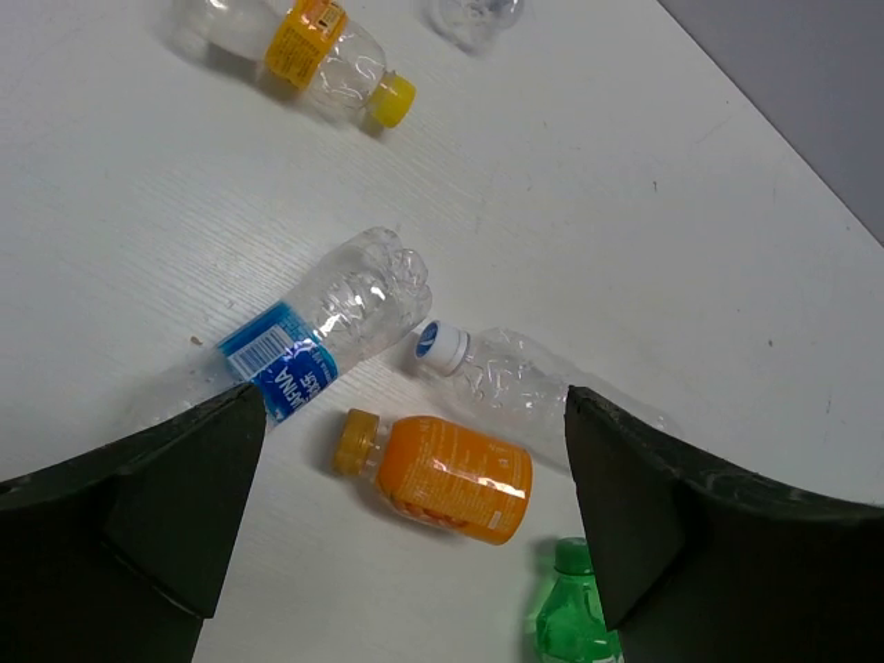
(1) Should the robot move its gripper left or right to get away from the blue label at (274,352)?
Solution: right
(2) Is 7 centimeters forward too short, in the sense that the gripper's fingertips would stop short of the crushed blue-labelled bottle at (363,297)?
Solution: yes
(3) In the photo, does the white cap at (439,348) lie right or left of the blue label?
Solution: right
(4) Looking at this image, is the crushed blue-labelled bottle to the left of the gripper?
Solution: yes
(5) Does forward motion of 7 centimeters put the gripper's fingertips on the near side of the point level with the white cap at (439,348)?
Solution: yes
